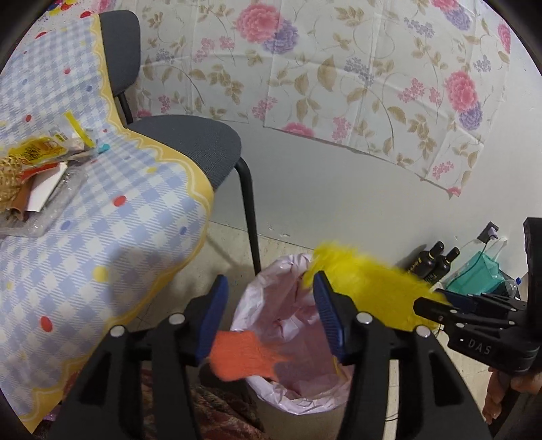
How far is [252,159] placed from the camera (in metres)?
0.566

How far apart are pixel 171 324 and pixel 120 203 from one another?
163 millimetres

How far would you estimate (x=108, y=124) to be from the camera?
1.037 feet

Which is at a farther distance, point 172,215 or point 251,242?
point 251,242

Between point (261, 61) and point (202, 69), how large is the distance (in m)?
0.160

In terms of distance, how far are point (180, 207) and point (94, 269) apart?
10.9 cm

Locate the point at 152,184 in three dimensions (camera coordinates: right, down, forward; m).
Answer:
(-0.125, -0.046, 0.194)

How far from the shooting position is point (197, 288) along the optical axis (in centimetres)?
61.5

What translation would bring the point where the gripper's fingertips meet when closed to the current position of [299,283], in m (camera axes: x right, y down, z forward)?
(0.055, 0.069, 0.251)

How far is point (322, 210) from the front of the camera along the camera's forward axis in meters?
0.623

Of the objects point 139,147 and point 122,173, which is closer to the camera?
point 122,173

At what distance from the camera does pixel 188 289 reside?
0.608m

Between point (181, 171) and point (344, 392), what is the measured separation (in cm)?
38.3

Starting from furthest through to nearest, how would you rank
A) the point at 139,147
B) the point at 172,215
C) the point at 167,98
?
the point at 167,98 > the point at 139,147 > the point at 172,215

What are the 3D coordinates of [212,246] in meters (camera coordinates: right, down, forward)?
(-0.209, 0.064, 0.732)

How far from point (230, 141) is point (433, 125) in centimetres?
47.6

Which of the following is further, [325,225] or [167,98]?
[325,225]

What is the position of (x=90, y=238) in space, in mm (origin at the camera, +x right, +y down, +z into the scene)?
(-166, 9, 139)

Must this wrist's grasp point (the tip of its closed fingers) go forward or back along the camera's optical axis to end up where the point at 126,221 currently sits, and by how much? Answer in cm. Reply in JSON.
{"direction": "forward", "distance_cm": 3.3}

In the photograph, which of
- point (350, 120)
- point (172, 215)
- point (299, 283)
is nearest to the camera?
point (172, 215)

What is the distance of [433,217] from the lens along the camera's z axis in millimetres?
514

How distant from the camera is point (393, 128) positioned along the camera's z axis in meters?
0.393

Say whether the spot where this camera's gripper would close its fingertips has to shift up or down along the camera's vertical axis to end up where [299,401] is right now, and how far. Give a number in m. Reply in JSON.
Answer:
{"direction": "down", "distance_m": 0.212}

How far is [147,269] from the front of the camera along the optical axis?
0.589ft

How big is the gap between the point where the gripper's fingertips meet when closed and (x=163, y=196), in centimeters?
14.2

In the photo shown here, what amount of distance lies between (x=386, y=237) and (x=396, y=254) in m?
0.105

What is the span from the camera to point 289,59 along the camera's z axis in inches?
13.79
